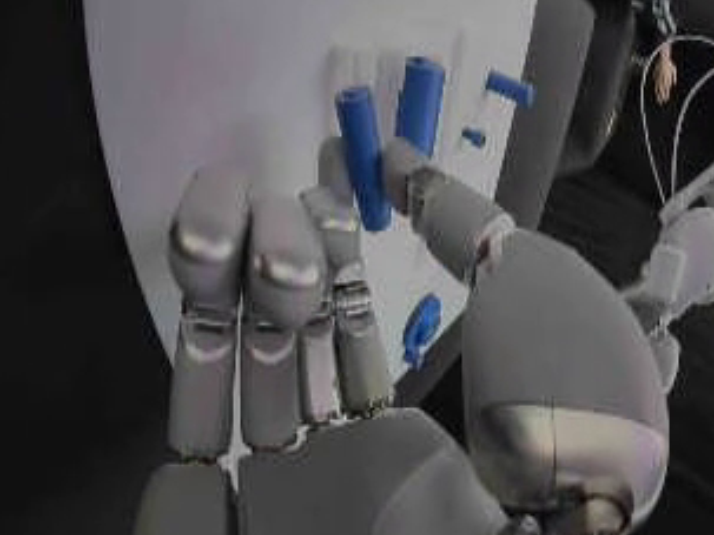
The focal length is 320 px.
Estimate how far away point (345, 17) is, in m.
0.14
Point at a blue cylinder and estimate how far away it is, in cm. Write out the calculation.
Position in the image: (418, 102)
Opposite edges: (398, 103), (440, 109)
Size in the image = sqrt((440 - 398)**2 + (109 - 103)**2) = 42 px
Real size ~ 2.4 cm
Depth = focal length * real size / size in the image = 320 * 2.4 / 42 = 18.3 cm
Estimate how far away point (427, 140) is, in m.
0.18
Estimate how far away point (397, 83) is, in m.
0.19
